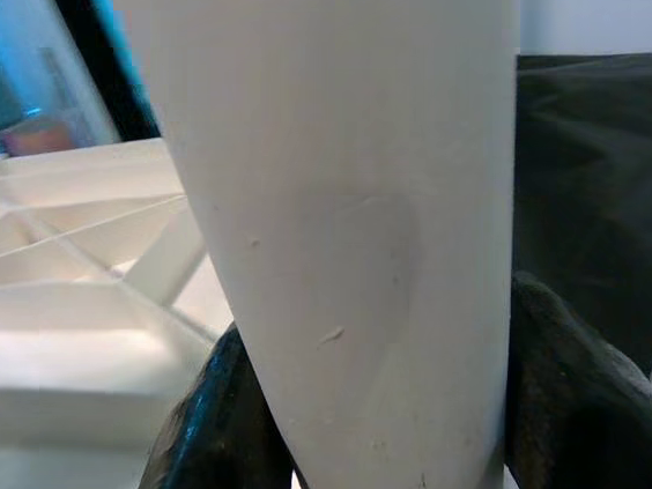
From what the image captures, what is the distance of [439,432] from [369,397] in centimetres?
1.1

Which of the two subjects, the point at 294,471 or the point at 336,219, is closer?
the point at 336,219

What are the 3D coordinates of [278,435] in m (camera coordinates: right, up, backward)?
(-0.007, -0.027, -0.067)

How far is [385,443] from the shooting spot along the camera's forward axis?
0.196 feet

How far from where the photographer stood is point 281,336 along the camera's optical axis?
5.7 centimetres

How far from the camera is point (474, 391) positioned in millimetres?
60

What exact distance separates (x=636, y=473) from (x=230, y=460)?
0.049m

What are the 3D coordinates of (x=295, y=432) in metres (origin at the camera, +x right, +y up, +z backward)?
(-0.004, -0.026, -0.063)

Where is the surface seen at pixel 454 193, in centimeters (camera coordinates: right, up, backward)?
(1.5, 0.6, -5.3)

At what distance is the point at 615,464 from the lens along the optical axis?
0.182 feet

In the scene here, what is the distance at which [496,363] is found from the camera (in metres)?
0.062

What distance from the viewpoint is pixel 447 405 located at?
59 mm

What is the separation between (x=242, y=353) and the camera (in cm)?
6.7

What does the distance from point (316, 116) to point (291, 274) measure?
1.8 cm

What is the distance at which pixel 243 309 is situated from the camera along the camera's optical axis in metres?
0.059

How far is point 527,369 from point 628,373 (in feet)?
0.039

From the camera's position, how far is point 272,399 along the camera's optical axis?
0.063 m
